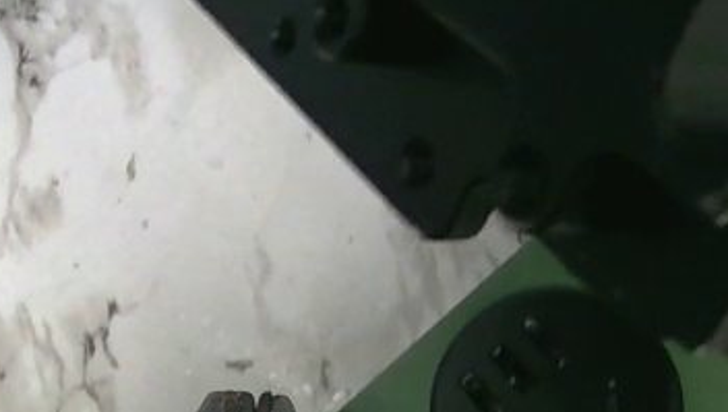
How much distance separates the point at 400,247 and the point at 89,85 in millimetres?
92

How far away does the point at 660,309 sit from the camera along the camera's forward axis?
0.05 metres

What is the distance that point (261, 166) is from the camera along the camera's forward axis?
7.79 inches

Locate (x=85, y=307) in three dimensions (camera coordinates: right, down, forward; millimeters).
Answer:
(-65, 24, 204)

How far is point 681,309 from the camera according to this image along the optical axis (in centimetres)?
4.8

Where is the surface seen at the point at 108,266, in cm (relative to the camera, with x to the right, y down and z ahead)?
(-6.0, 1.4, 20.5)

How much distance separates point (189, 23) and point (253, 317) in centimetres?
7.4

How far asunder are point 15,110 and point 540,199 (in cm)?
20.5

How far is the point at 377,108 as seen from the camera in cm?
6.5

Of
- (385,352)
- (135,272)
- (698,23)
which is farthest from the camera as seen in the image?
(135,272)

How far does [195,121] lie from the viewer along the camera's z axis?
0.21 m

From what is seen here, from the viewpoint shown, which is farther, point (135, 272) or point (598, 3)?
point (135, 272)

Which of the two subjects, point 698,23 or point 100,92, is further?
point 100,92

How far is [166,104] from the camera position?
21.1cm

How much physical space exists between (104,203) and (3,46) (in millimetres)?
58

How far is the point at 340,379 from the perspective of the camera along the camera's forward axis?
17.8cm

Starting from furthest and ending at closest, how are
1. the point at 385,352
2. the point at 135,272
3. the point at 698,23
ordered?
1. the point at 135,272
2. the point at 385,352
3. the point at 698,23

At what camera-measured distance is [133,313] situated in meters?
0.20

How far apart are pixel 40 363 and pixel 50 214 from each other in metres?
0.04

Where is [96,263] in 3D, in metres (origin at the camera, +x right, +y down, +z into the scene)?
(-0.063, 0.014, 0.206)

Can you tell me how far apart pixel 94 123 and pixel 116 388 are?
2.57 inches

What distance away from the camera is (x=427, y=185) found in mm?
61
